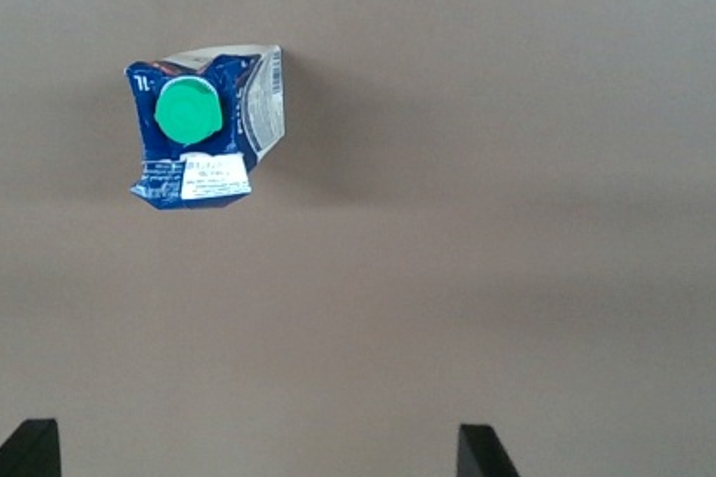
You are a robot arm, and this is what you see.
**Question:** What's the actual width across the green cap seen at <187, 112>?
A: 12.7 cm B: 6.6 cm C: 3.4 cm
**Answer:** C

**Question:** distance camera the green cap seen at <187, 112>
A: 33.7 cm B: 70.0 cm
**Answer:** A

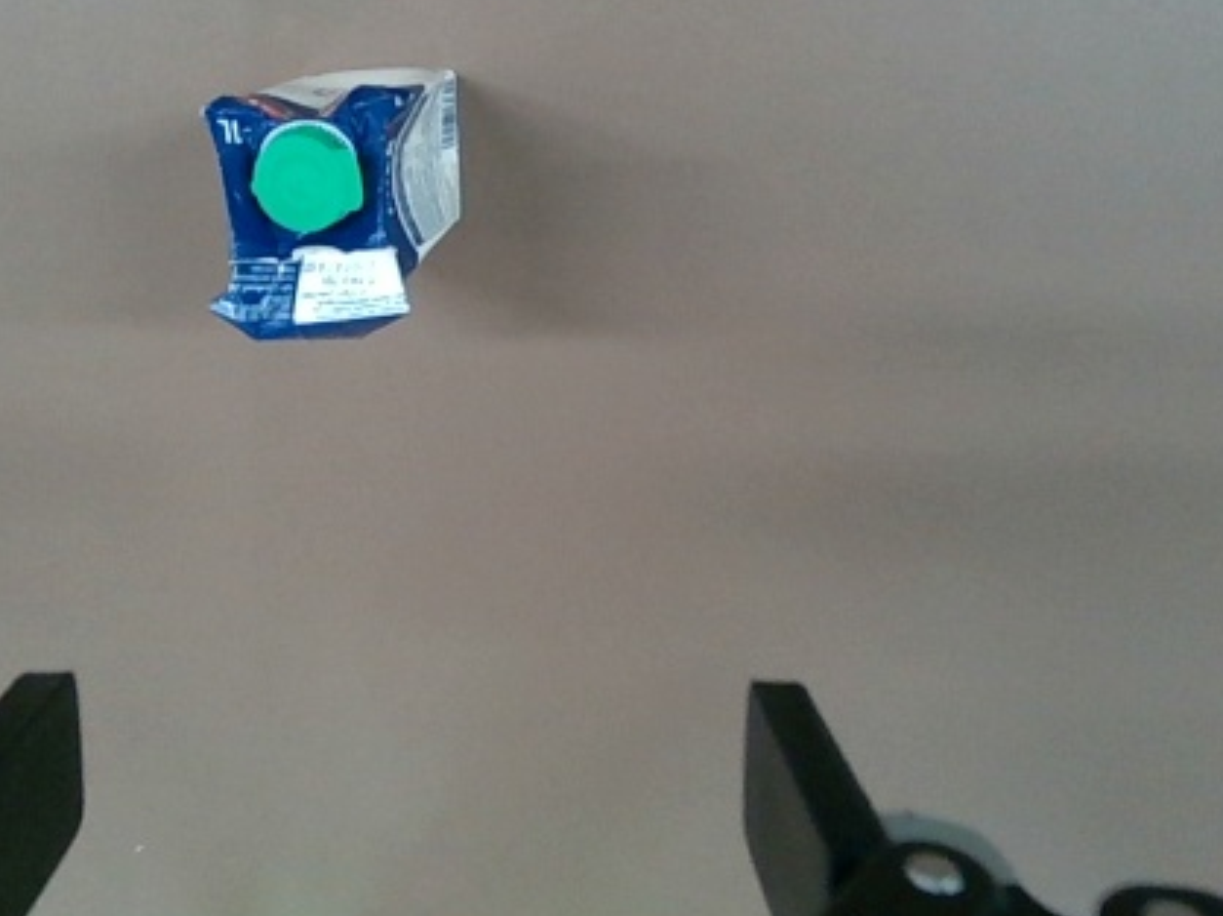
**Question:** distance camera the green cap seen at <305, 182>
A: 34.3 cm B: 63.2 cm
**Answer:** A

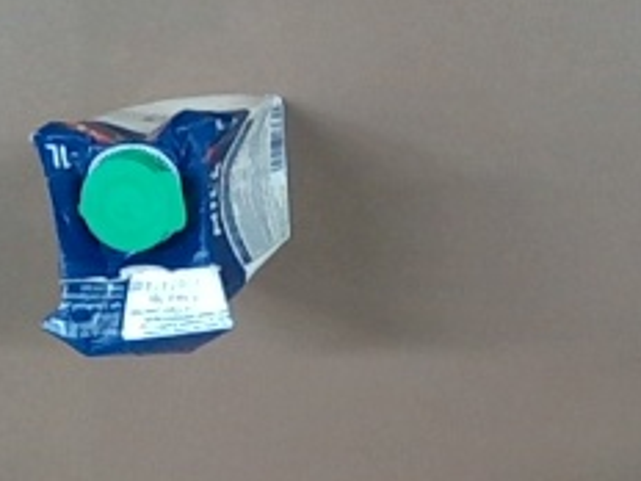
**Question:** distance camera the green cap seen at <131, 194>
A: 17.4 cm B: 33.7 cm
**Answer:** B

